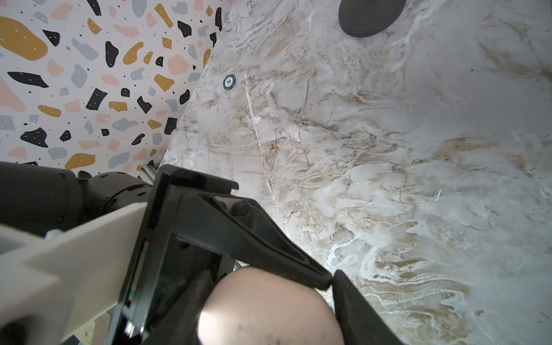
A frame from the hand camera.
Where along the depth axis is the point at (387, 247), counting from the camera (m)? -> The z-distance from the camera to the point at (387, 247) is 0.306 m.
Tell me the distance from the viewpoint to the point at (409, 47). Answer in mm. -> The point at (409, 47) sits 332 mm from the camera.
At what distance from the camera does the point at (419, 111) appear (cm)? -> In this image, the depth of the point at (419, 111) is roughly 31.2 cm.
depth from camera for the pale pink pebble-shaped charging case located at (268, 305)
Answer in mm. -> From the viewpoint of this photo, the pale pink pebble-shaped charging case located at (268, 305) is 72 mm away.
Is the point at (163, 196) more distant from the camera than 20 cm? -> No.
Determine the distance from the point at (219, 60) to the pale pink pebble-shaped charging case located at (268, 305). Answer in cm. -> Going straight from the point at (219, 60) to the pale pink pebble-shaped charging case located at (268, 305) covers 59.7 cm.
